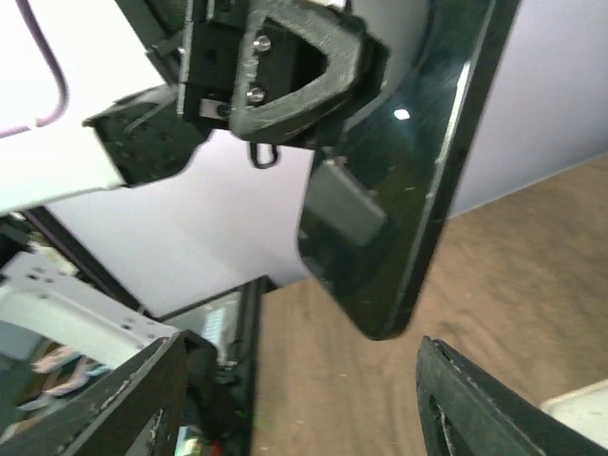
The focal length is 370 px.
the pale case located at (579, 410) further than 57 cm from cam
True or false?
false
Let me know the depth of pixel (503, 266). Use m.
Roughly 0.507 m.
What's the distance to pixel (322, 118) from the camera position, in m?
Roughly 0.150 m from the viewpoint.
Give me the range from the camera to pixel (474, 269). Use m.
0.528 m from the camera.
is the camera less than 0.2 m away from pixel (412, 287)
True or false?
true
